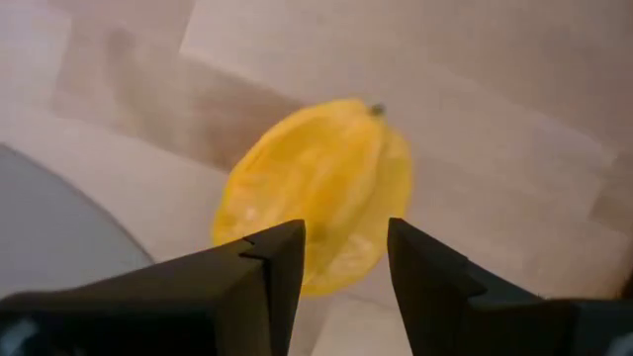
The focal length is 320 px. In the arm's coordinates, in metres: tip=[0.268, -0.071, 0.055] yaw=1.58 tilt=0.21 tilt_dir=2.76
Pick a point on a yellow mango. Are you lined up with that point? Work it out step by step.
Yellow mango: at (316, 193)
Spot straight below the gripper: (341, 220)
Gap right in the picture: about -0.009 m
Gap up in the picture: about 0.009 m
Picture right, in the arm's axes = (cos(yaw), sin(yaw)) = (cos(1.58), sin(1.58)) = (-0.009, 1.000)
Picture up, in the arm's axes = (-sin(yaw), cos(yaw)) = (-1.000, -0.009)
Move = gap right * picture right + gap up * picture up = -0.009 * (-0.009, 1.000) + 0.009 * (-1.000, -0.009) = (-0.009, -0.009) m
Target = tip + move = (0.268, -0.071) + (-0.009, -0.009) = (0.259, -0.080) m
Distance to move = sqrt((-0.009)^2 + (-0.009)^2) = 0.013 m
Lined up (within 0.02 m)? 0.013 < 0.02, so yes
